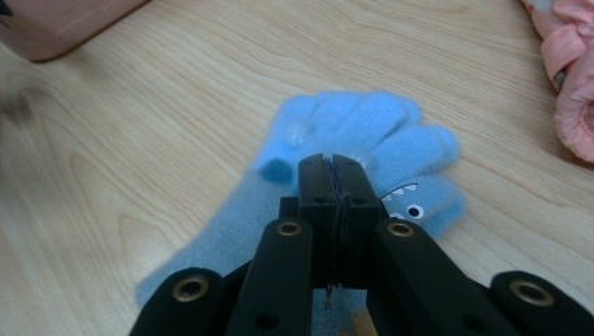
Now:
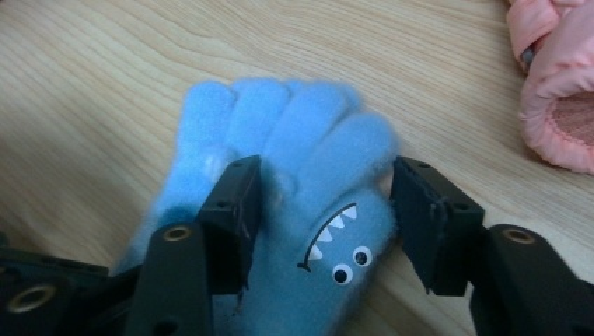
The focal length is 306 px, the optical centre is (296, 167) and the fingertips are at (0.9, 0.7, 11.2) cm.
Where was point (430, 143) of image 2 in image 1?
[477, 144]
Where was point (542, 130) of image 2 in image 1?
[576, 131]
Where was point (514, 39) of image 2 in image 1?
[548, 64]
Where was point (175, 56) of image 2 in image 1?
[258, 69]
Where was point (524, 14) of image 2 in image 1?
[556, 44]
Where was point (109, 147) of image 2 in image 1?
[204, 136]
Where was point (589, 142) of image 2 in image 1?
out of view
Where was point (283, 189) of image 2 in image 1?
[363, 165]
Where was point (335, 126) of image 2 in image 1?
[400, 128]
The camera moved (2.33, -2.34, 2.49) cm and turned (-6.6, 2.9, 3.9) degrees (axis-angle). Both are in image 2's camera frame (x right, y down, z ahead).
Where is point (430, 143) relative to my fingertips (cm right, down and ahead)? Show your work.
In image 1: (477, 144)
Lens distortion: small
Without the rotation = (477, 144) rotated by (6.6, -2.9, -3.9) degrees = (456, 98)
Disparity in y = 98 - 143 = -45 px
Pixels from centre = 98 - 167 = -69 px
Depth = (focal length * move down - pixels from centre * move ahead) / disparity = (306 * (-2.34) - (-69) * 2.49) / (-45) = (-716.04 - (-171.81)) / (-45) = -544.23 / (-45) = 12.1 cm
Right of the camera = (x - centre x) * depth / focal length = (430 - 296) * 12.1 / 306 = 5.3 cm
Down from the camera = (y - centre y) * depth / focal length = (143 - 167) * 12.1 / 306 = -0.9 cm
Offset = (right, down, depth) - fingertips = (5.3, -0.9, 12.1) - (0.9, 0.7, 11.2) = (4.4, -1.6, 0.9) cm
Between the fingers? maybe
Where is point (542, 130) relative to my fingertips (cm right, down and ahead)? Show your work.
In image 1: (576, 131)
Lens distortion: small
Without the rotation = (576, 131) rotated by (6.6, -2.9, -3.9) degrees = (551, 79)
Disparity in y = 79 - 130 = -51 px
Pixels from centre = 79 - 167 = -88 px
Depth = (focal length * move down - pixels from centre * move ahead) / disparity = (306 * (-2.34) - (-88) * 2.49) / (-51) = (-716.04 - (-219.12)) / (-51) = -496.92 / (-51) = 9.7 cm
Right of the camera: about 8.0 cm
Down from the camera: about -1.2 cm
Offset = (right, down, depth) - fingertips = (8.0, -1.2, 9.7) - (0.9, 0.7, 11.2) = (7.1, -1.9, -1.5) cm
Between the fingers? no
